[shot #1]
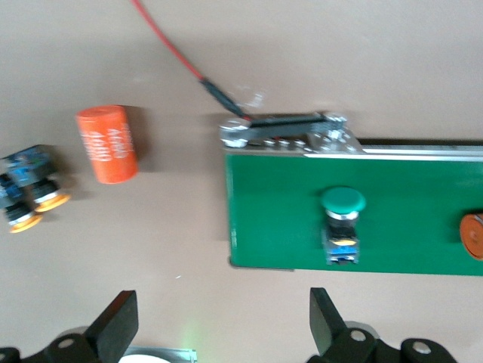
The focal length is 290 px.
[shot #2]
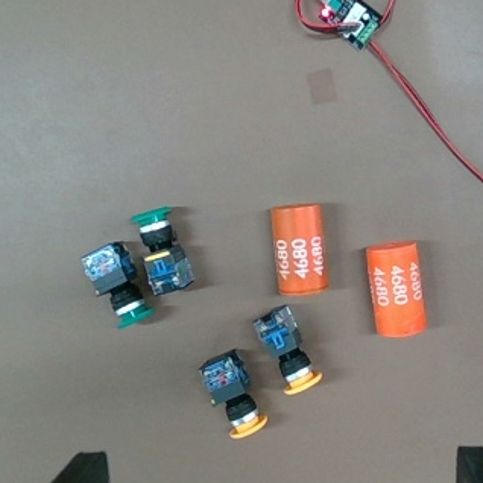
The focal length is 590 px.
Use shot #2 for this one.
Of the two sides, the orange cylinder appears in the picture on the right.
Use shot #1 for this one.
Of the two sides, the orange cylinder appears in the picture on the left.
